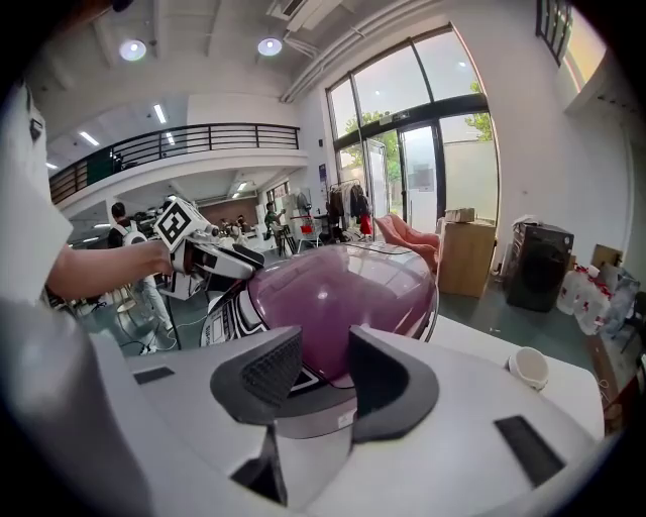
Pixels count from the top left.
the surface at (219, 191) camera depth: 5.5 m
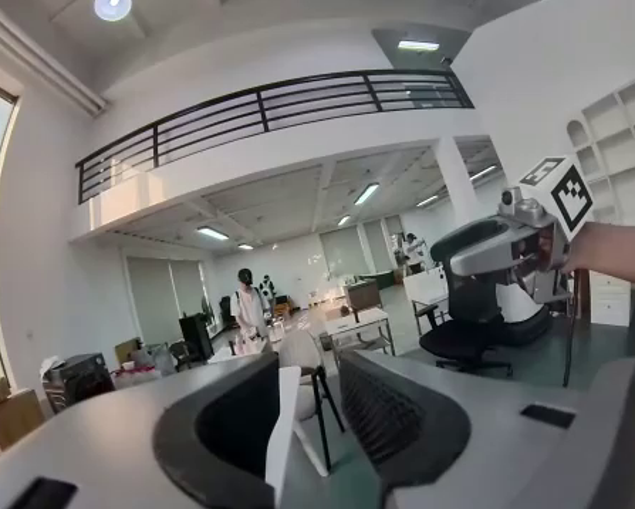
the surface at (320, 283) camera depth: 6.0 m
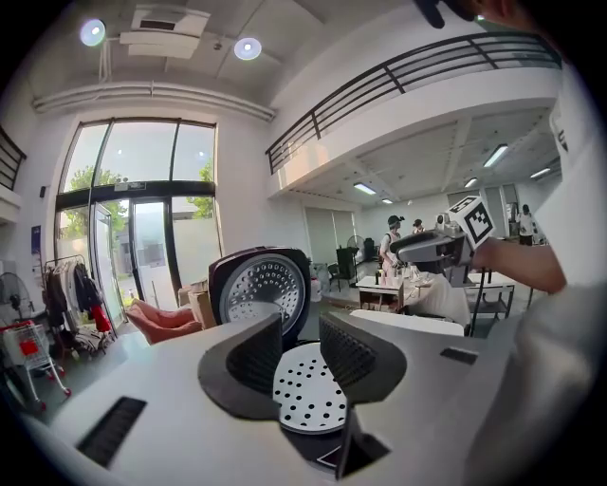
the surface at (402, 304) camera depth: 1.6 m
